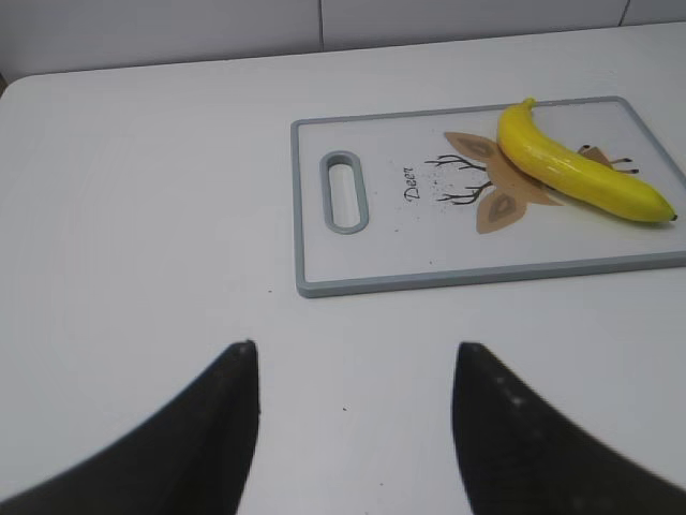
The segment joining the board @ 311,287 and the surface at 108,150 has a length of 0.285 m.
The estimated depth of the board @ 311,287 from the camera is 0.423 m.
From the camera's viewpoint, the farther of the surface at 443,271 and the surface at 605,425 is the surface at 443,271.
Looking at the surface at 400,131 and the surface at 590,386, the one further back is the surface at 400,131.
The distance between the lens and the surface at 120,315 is 0.418 m.
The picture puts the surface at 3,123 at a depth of 0.586 m.
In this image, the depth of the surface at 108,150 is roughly 0.551 m.
